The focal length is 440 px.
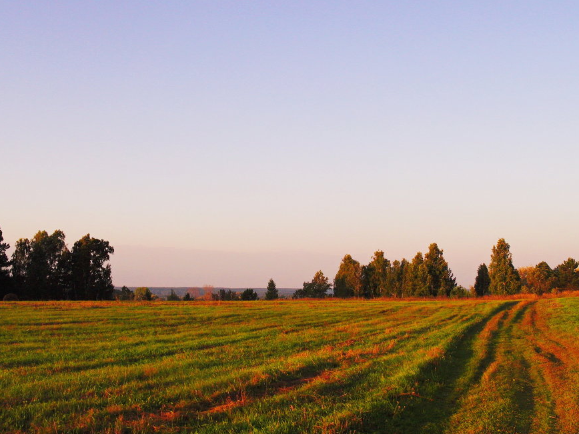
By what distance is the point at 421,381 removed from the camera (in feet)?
37.0

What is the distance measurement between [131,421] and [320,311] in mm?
35118

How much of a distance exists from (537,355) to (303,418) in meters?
11.2

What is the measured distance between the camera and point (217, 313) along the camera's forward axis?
126 ft

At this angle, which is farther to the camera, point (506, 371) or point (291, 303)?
point (291, 303)

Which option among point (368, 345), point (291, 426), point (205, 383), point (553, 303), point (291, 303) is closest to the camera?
point (291, 426)

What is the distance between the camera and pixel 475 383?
1133cm

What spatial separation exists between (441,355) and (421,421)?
7015mm

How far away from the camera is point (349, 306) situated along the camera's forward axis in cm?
5581

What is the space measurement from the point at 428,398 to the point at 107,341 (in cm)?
1492

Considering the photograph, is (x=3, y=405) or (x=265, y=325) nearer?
(x=3, y=405)

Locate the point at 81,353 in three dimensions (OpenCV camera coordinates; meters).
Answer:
(-7.78, 5.13, 16.11)

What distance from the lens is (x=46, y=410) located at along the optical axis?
892cm

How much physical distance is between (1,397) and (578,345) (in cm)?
1934

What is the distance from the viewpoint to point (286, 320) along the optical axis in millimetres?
31792

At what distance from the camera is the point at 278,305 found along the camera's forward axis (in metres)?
58.2

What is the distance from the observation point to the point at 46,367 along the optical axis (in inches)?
531

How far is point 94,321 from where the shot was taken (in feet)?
91.2

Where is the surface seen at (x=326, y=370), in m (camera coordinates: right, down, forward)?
(1.11, 4.62, 12.95)

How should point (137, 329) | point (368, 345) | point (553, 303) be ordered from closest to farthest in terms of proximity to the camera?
point (368, 345)
point (137, 329)
point (553, 303)

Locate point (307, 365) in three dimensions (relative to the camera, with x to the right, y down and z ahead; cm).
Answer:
(57, 467, 1350)

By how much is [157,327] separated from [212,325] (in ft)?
11.5

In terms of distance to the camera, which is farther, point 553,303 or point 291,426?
point 553,303
